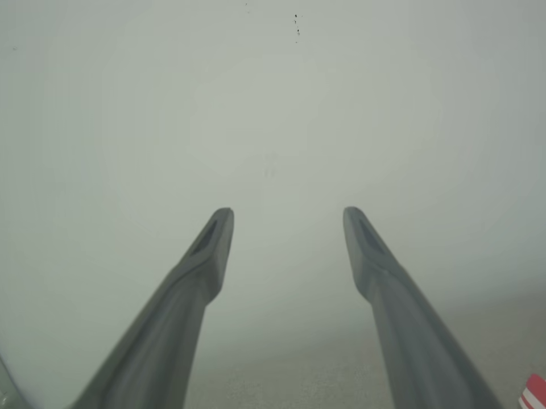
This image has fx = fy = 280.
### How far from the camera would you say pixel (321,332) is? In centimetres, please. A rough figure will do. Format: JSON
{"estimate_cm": 61}

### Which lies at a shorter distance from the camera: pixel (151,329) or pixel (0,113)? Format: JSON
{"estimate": "pixel (151,329)"}

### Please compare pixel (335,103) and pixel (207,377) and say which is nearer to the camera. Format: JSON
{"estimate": "pixel (207,377)"}

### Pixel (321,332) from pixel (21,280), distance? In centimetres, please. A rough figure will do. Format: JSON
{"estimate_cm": 63}

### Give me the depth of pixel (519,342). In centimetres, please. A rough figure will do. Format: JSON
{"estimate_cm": 33}

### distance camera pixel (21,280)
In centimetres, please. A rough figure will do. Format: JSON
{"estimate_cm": 59}

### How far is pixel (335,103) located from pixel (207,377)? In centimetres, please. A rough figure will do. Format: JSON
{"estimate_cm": 51}

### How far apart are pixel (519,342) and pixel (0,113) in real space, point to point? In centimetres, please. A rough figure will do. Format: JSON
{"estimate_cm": 91}

